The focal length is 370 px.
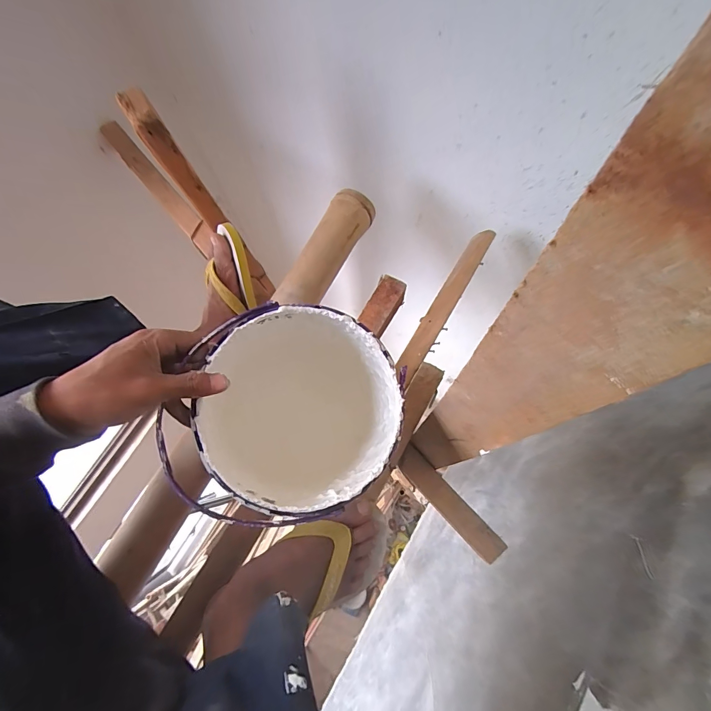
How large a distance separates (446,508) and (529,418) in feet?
1.24

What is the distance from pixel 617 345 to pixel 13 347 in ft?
1.88

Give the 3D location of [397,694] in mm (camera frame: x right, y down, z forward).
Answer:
(109, 881, 963)

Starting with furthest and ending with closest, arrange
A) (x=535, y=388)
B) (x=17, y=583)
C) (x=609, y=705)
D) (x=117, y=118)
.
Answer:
(x=117, y=118), (x=609, y=705), (x=17, y=583), (x=535, y=388)

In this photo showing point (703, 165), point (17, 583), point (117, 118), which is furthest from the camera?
point (117, 118)

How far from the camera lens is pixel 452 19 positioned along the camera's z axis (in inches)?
18.19

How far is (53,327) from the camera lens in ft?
1.56

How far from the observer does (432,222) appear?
0.76 metres

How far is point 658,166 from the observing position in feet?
0.28

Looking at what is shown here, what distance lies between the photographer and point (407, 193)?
2.471 ft

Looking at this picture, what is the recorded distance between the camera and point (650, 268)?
0.10 m

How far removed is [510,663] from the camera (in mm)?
620

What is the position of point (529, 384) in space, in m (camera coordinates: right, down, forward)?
(0.089, 0.015, 0.189)

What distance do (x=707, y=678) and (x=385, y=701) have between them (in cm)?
94.7

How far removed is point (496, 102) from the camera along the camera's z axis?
0.50 m

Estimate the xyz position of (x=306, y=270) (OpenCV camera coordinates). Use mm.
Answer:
(-79, -137, 594)

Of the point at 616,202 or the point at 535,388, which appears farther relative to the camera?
the point at 535,388

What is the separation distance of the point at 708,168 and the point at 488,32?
1.621 ft

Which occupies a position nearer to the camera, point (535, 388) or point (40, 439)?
point (535, 388)

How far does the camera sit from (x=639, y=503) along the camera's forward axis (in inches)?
21.45

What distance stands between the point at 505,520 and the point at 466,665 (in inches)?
12.23

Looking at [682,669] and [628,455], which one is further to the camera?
[628,455]

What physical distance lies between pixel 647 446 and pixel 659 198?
664 millimetres
